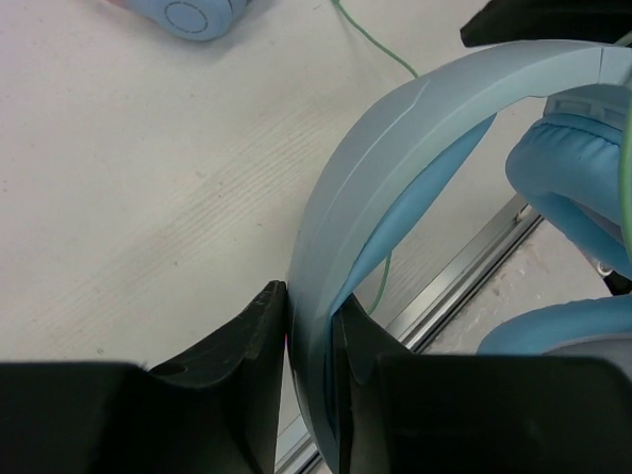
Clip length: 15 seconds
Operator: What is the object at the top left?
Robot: It is a light blue, rounded, cylinder-like object, only partly in view.
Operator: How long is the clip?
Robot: 15 seconds
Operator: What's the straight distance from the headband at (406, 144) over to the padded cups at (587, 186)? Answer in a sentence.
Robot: The Euclidean distance from the headband at (406, 144) to the padded cups at (587, 186) measures 3.2 inches.
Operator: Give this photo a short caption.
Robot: Gripper at the headband of light blue headphones
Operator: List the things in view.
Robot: Light blue headphones, black gripper fingers, a thin green cord, a metal rail, a pale surface, a blue rounded object
